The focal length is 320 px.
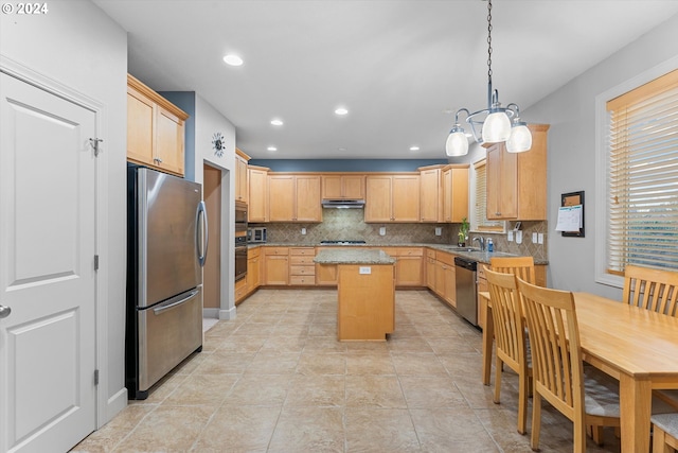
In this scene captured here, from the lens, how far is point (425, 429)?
81.8 inches

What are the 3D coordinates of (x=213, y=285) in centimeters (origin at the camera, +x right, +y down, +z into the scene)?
(-178, 84, 455)

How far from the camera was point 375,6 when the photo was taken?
2100 millimetres

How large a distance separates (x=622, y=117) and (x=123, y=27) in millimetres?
3991

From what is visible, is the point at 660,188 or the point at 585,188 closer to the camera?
the point at 660,188

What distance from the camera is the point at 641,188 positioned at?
253 cm

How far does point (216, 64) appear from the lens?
2.88 metres

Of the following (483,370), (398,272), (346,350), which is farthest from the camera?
(398,272)

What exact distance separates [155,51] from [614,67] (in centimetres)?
386

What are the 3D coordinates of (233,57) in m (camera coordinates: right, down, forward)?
(-0.91, -1.45, 2.77)

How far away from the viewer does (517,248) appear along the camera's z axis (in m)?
4.25

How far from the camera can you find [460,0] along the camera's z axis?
2041mm

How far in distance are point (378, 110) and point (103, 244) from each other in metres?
3.26

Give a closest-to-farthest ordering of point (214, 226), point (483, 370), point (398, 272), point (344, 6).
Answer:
point (344, 6)
point (483, 370)
point (214, 226)
point (398, 272)

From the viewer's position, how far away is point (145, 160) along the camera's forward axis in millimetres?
2670

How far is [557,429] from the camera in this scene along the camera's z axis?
2068 mm

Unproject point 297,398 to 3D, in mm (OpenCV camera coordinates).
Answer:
(-319, 1308, 2449)

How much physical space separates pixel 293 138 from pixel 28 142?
4.03m

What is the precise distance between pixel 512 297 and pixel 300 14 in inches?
91.7

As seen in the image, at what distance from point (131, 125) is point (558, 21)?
127 inches

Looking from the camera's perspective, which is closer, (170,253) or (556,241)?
(170,253)

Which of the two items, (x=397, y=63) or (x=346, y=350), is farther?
(x=346, y=350)

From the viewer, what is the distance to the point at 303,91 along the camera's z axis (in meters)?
3.50
